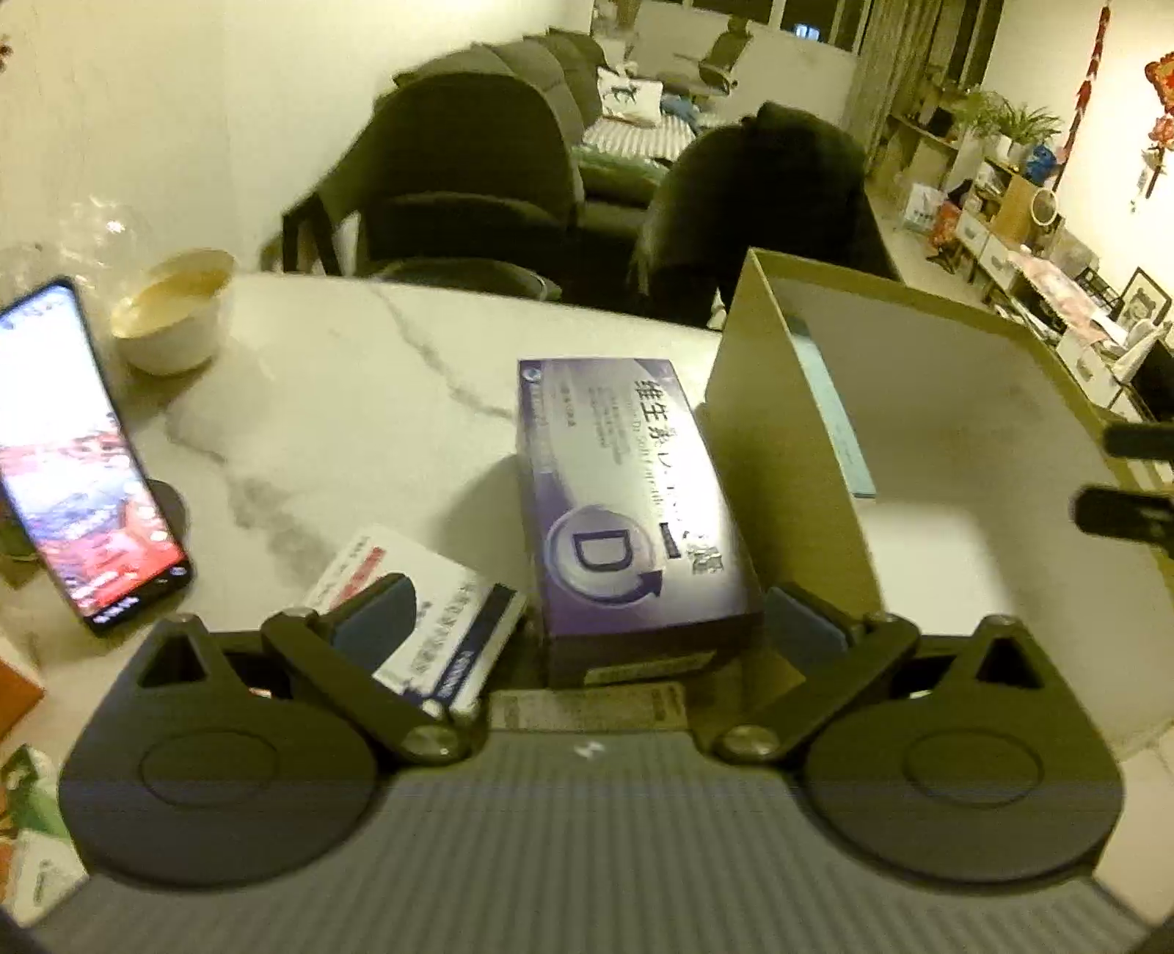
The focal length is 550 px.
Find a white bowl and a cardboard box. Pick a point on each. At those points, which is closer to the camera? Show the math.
White bowl: pixel (169, 346), depth ~ 28.7 cm
Cardboard box: pixel (646, 574), depth ~ 19.7 cm
Compare the depths: 19.7 < 28.7
Closer to the camera: cardboard box
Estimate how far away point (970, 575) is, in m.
0.291
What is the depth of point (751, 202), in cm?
78.4
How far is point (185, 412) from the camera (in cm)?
30.0
